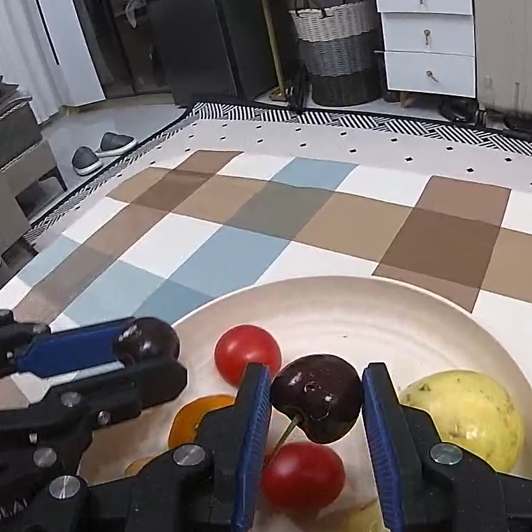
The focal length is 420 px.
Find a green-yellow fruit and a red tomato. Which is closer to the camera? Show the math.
Green-yellow fruit: at (474, 415), depth: about 12.2 cm
Red tomato: at (244, 344), depth: about 18.8 cm
Comparison: 12.2 < 18.8
Answer: green-yellow fruit
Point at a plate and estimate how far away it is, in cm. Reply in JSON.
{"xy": [357, 319], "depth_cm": 21.4}
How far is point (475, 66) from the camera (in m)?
1.289
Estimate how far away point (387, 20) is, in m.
1.324
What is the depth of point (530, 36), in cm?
109.1
